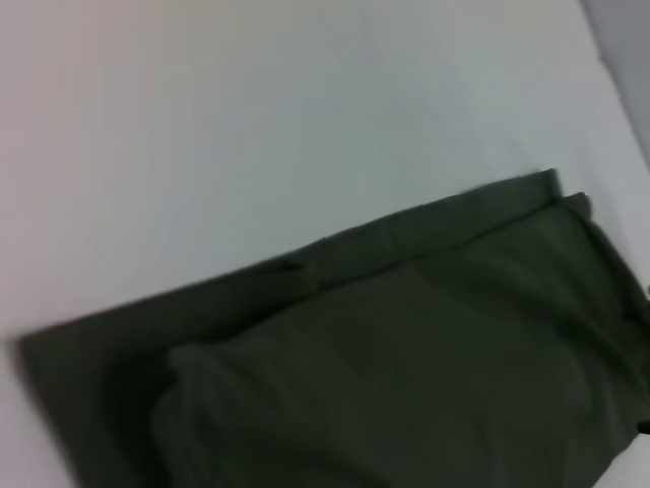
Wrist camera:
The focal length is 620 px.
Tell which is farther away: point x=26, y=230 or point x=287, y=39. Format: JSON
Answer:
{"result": "point x=287, y=39"}
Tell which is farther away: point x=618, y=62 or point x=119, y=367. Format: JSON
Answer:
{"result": "point x=618, y=62"}
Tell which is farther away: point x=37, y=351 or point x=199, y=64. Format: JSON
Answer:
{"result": "point x=199, y=64"}
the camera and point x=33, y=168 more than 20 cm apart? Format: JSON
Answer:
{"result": true}
